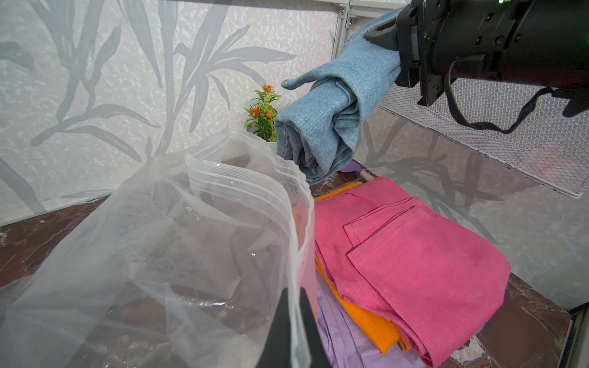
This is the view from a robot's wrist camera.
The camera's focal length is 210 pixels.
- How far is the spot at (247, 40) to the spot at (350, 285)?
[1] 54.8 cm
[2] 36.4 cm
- [1]
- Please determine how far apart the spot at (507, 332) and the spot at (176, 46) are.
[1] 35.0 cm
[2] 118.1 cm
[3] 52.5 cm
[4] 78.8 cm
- [4]
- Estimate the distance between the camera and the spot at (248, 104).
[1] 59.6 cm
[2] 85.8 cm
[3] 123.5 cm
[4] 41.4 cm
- [1]
